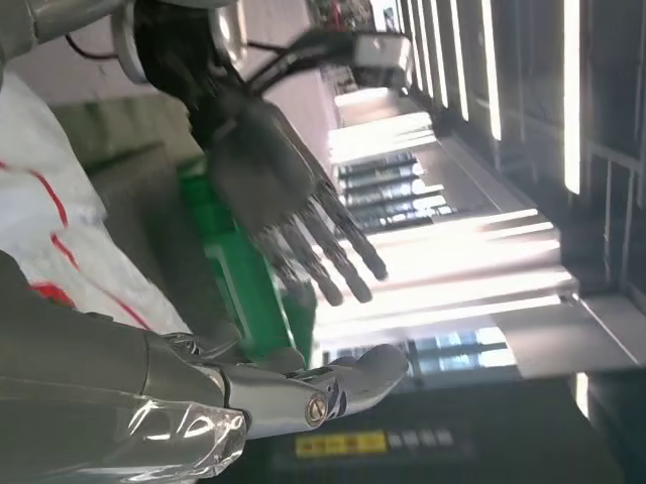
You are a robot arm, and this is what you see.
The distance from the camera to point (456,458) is 41 centimetres.
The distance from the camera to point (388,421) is 46 centimetres.
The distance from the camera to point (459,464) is 40 centimetres.
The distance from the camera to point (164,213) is 53 centimetres.
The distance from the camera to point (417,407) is 47 centimetres.
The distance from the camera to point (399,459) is 42 centimetres.
